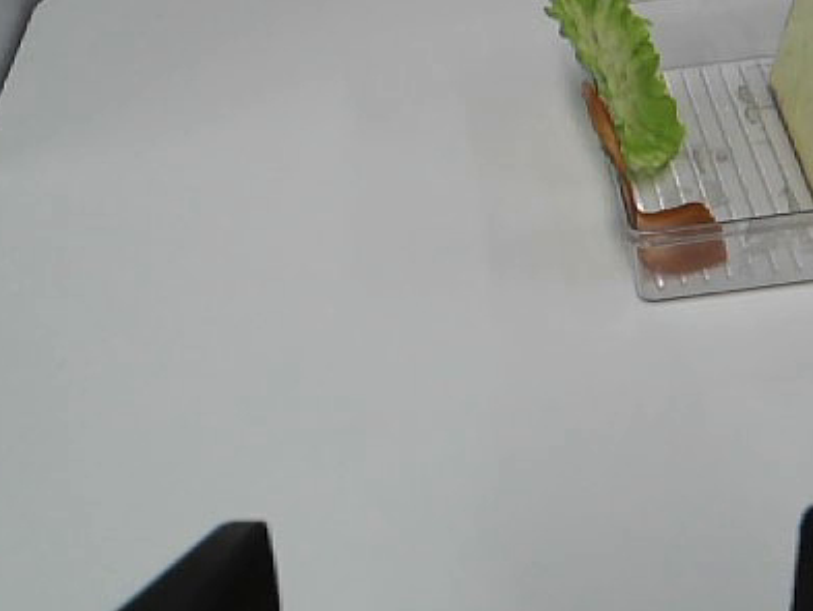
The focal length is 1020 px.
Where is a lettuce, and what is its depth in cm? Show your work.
Pixel: (617, 65)
Opposite edges: (589, 75), (654, 43)
Size in pixels = sqrt((654 - 589)^2 + (75 - 43)^2) = 72 px
Real size ≈ 3.6 cm
Depth = focal length * real size / size in pixels = 1020 * 3.6 / 72 = 51.0 cm
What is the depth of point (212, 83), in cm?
60.6
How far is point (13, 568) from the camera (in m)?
0.405
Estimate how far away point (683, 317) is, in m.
0.467
